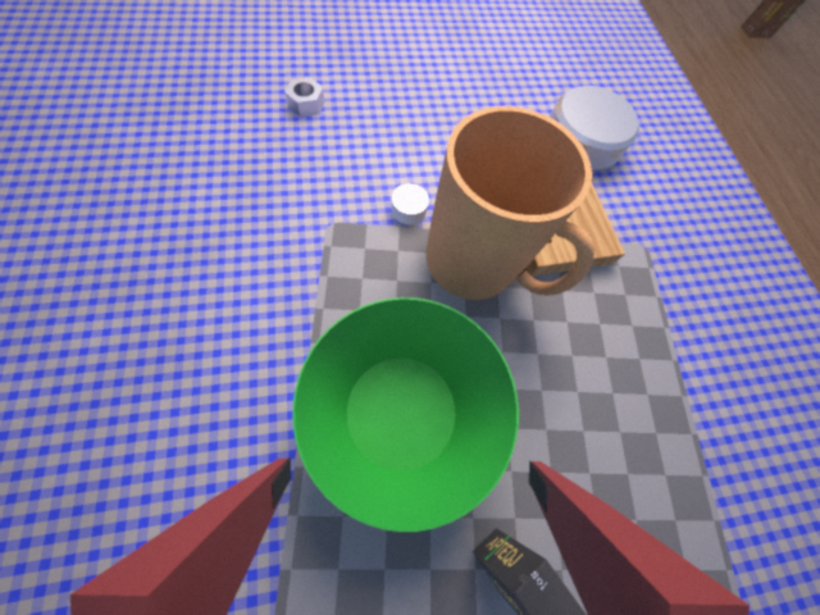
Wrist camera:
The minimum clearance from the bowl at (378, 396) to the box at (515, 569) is 33 mm.
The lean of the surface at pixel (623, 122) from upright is 90°.
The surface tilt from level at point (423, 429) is 0°.
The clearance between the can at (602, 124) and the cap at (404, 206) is 152 mm.
